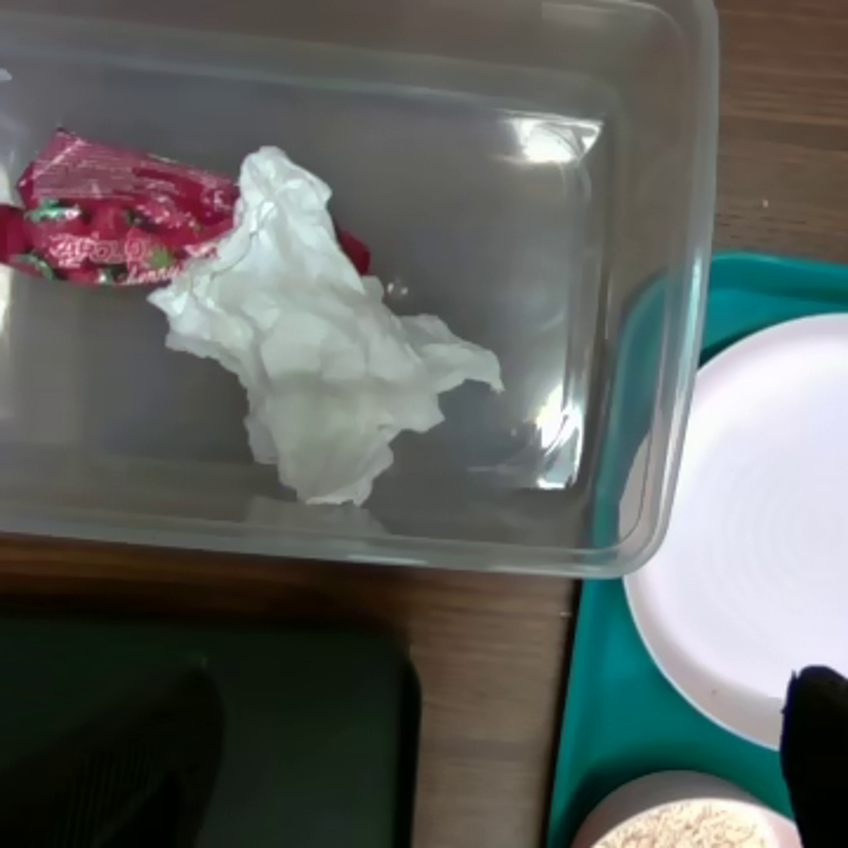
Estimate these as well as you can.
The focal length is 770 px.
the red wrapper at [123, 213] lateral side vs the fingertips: left
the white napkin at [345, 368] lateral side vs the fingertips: left
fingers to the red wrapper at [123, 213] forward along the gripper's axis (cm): 21.0
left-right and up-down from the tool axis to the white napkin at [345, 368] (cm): left: 5.9, then down: 3.4
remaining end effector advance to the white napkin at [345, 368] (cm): 19.4
